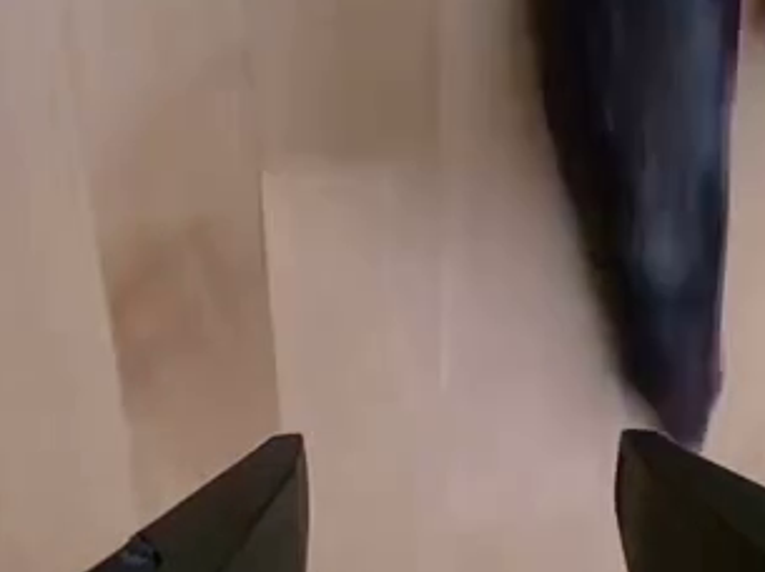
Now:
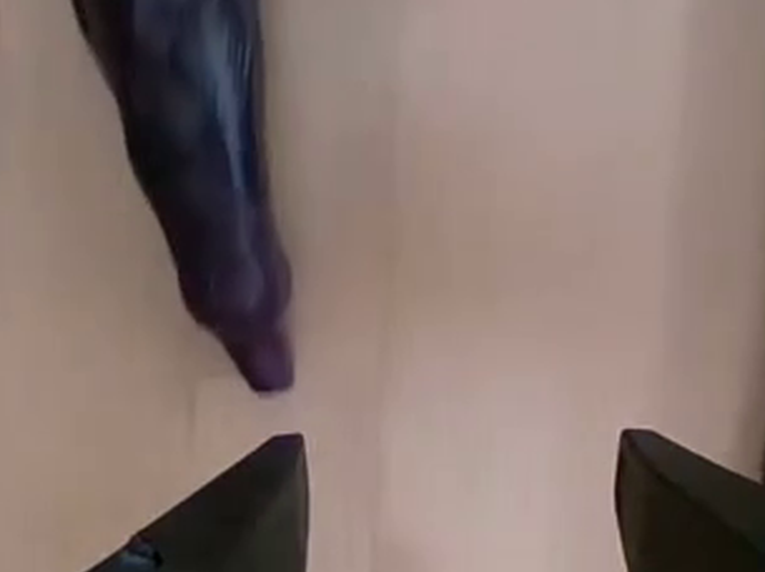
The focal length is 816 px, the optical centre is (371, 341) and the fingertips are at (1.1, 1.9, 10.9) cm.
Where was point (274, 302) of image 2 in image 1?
[708, 393]
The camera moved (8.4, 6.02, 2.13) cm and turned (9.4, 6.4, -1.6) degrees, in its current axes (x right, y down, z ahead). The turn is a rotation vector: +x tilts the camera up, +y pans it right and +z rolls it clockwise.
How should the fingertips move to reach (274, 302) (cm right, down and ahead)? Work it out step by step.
Match in image 1: (708, 393)
Lens distortion: small
With the camera's turn undone = (708, 393) rotated by (-9.4, -6.4, 1.6) degrees = (609, 534)
Shift in x = 609 - 274 = 335 px
Pixels from centre = 609 - 371 = 238 px
Depth = (focal length * move right - pixels from centre * move ahead) / shift = (816 * 8.4 - 238 * 2.13) / 335 = (6854.4 - 506.94) / 335 = 6347.46 / 335 = 18.9 cm
Right of the camera = (x - centre x) * depth / focal length = (274 - 371) * 18.9 / 816 = -2.2 cm
Down from the camera = (y - centre y) * depth / focal length = (302 - 341) * 18.9 / 816 = -0.9 cm
From the fingertips = (right, down, depth) - fingertips = (-2.2, -0.9, 18.9) - (1.1, 1.9, 10.9) = (-3.3, -2.8, 8.0) cm
Would closing now pinch that exact spot? no
